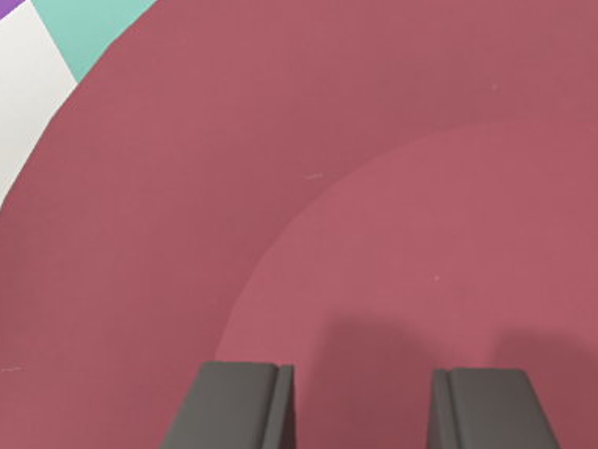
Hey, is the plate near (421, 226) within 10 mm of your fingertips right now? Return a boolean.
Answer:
False
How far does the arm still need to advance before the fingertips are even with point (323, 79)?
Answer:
About 41 mm.
